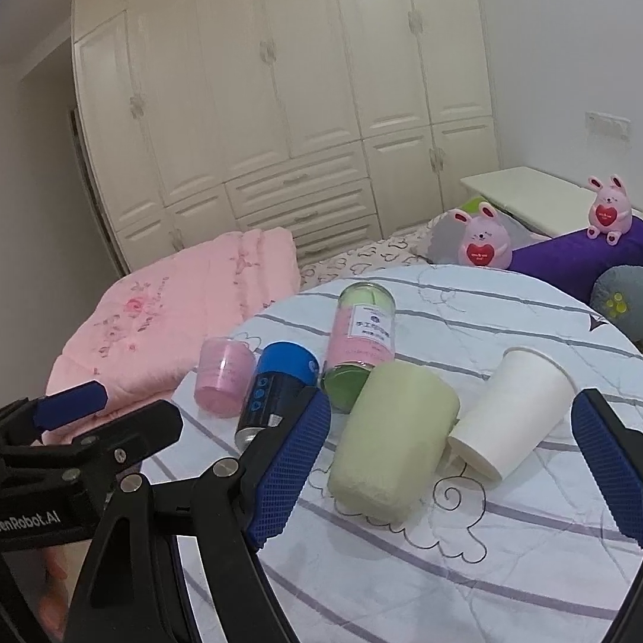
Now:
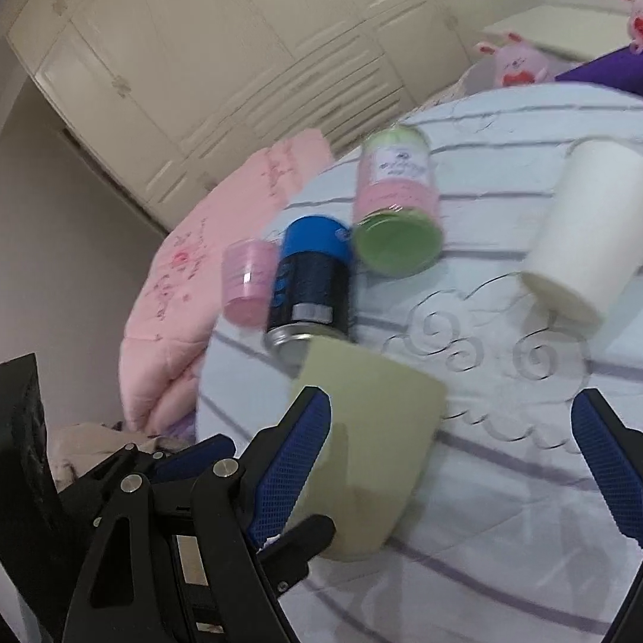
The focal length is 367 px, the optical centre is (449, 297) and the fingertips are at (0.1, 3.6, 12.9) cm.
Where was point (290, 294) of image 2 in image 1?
[267, 404]
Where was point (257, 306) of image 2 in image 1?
[227, 399]
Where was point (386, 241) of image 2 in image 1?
[348, 385]
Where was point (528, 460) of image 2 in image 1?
[432, 563]
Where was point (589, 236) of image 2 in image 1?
[504, 421]
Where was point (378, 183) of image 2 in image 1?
[353, 338]
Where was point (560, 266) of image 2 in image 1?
[478, 439]
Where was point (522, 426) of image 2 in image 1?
[431, 540]
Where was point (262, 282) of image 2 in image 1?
[234, 381]
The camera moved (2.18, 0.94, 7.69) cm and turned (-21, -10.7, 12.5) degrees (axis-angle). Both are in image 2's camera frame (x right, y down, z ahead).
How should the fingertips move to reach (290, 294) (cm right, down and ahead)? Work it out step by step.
Match in image 1: (267, 404)
Lens distortion: too large to triangulate
Estimated depth ≈ 23.0 cm
Right of the camera ≈ -10.7 cm
Down from the camera ≈ -0.2 cm
From the fingertips = (right, down, depth) − fingertips = (-10.7, -0.2, 23.0) − (0.1, 3.6, 12.9) = (-10.8, -3.8, 10.1) cm
If I closed now, would that point be between the fingertips? no
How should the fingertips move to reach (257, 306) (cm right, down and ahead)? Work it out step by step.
Match in image 1: (227, 399)
Lens distortion: too large to triangulate
Estimated depth ≈ 29.5 cm
Right of the camera ≈ -17.1 cm
Down from the camera ≈ 0.7 cm
From the fingertips = (right, down, depth) − fingertips = (-17.1, 0.7, 29.5) − (0.1, 3.6, 12.9) = (-17.2, -2.9, 16.6) cm
If I closed now, would that point be between the fingertips? no
